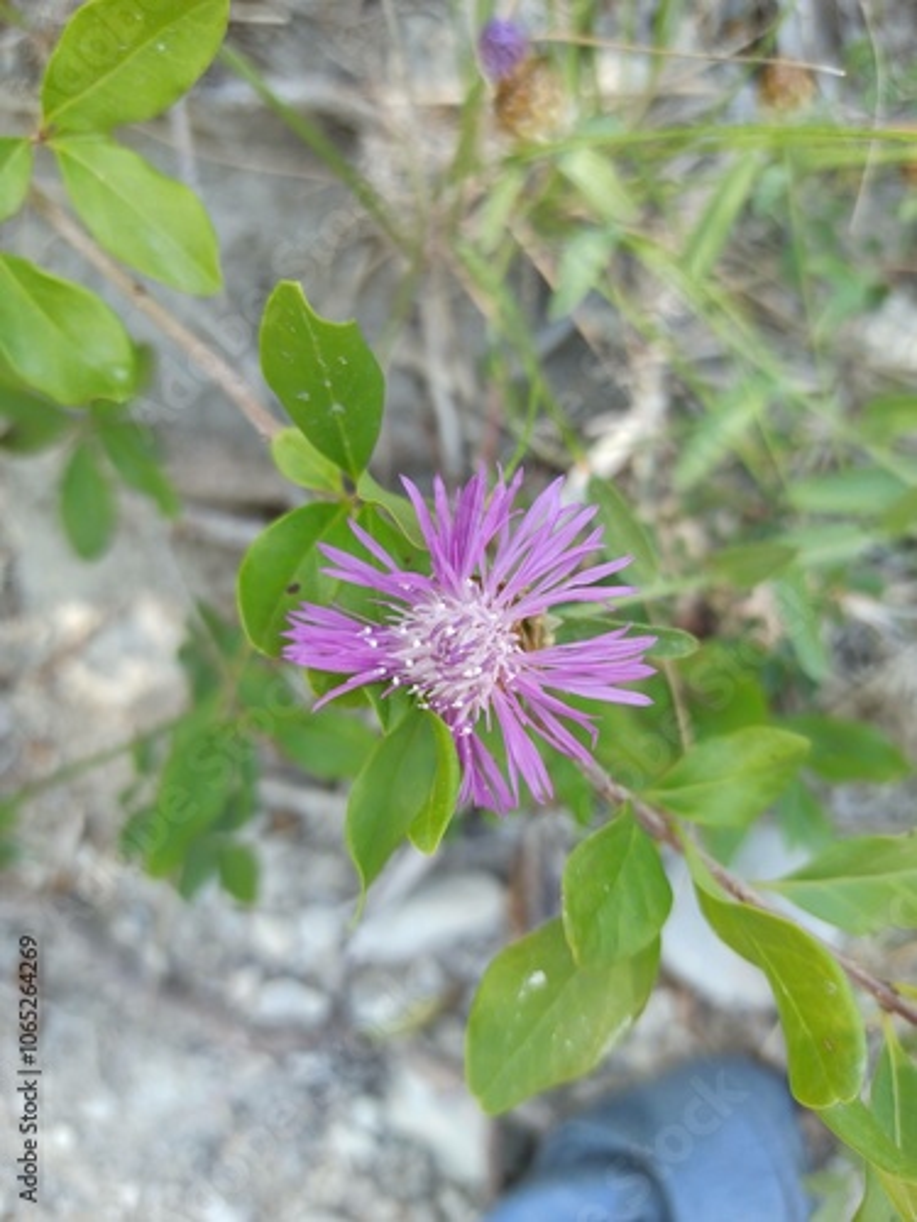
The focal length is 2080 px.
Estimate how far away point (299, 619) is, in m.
0.288
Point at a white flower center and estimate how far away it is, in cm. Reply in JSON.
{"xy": [456, 653], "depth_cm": 28.9}
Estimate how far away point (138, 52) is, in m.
0.294
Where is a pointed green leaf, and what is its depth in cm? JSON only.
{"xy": [798, 995], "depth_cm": 28.3}
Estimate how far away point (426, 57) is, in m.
0.427
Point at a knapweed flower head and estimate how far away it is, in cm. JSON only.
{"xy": [485, 629], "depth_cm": 29.3}
